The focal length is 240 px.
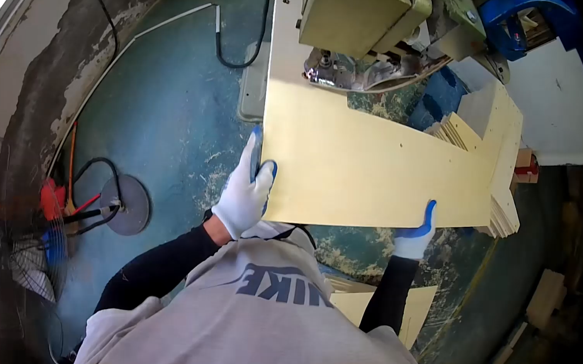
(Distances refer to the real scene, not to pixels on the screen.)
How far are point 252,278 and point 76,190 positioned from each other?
1.749 meters

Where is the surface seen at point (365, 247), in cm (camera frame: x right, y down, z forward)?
(52.1, 45.0, 154.3)

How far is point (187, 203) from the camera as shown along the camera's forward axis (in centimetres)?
134.5

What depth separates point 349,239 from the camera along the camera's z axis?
60.56 inches

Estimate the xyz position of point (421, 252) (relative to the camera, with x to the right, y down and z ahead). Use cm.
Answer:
(28.8, 15.1, 44.5)

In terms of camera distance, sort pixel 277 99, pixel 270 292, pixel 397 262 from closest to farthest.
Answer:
pixel 270 292 < pixel 277 99 < pixel 397 262

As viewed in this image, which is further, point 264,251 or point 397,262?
point 397,262

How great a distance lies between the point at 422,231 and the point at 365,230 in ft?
3.721

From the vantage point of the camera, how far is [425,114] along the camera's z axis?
1.436m

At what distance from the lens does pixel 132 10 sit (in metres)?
1.088

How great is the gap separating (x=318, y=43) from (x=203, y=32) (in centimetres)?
152.5

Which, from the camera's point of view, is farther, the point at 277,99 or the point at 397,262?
the point at 397,262

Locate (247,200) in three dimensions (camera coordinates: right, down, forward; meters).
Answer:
(-0.061, 0.026, 0.326)

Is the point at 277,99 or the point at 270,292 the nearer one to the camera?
the point at 270,292

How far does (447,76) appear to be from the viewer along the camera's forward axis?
149.1 cm

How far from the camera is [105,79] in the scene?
3.889 ft

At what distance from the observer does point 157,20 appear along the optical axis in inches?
48.54

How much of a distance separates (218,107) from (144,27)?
0.941 metres

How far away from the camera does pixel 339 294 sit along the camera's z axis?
113.5cm

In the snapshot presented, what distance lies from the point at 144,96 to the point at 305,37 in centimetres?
147.4

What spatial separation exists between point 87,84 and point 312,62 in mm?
1789

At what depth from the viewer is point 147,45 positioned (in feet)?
4.089

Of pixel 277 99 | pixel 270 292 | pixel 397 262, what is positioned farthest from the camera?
pixel 397 262
